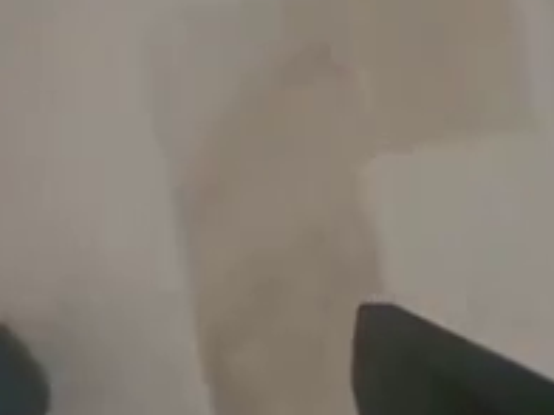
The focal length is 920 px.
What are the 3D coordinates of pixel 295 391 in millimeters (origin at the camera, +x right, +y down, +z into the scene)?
(4, 45, 235)

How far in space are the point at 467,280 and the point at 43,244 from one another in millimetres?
107

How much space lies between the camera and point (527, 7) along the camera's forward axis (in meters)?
0.27

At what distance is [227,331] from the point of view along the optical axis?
23.4cm

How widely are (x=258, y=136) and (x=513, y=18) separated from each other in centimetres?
7.5

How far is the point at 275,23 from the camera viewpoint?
0.25m

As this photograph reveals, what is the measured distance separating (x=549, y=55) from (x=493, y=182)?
0.04 meters

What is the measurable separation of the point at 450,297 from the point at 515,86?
0.192 feet

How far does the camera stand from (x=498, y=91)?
0.26 meters

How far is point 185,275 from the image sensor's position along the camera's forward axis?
23.4 cm

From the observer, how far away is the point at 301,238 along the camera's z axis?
9.52 inches

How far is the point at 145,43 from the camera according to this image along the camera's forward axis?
0.797ft

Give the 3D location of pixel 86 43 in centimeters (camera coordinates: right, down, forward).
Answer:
(-5.0, -4.3, 24.0)

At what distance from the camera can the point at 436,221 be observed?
25.0 cm

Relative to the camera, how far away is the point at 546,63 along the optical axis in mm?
263

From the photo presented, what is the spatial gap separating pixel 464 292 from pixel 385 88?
55mm

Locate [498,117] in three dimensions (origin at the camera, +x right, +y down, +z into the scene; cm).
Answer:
(5.5, -2.3, 25.8)

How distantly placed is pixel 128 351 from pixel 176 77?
7.2cm
